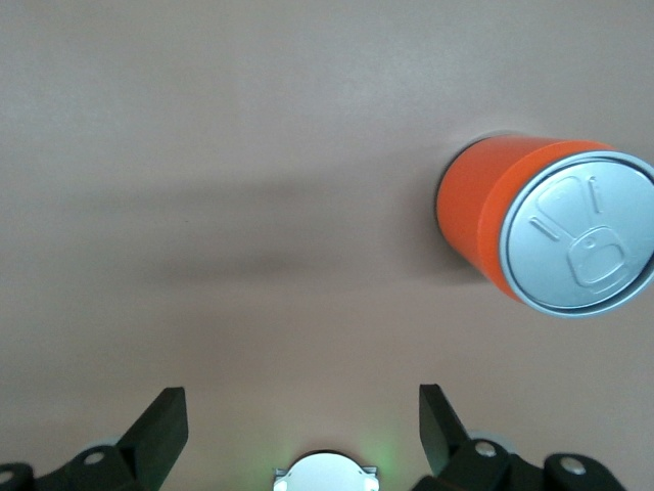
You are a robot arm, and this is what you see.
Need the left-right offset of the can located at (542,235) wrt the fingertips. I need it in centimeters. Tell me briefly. Just about 21.4 cm right.
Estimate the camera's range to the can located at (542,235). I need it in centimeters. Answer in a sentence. I'd say 37.2 cm.
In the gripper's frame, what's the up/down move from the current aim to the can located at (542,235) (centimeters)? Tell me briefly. Looks like 4.6 cm up.
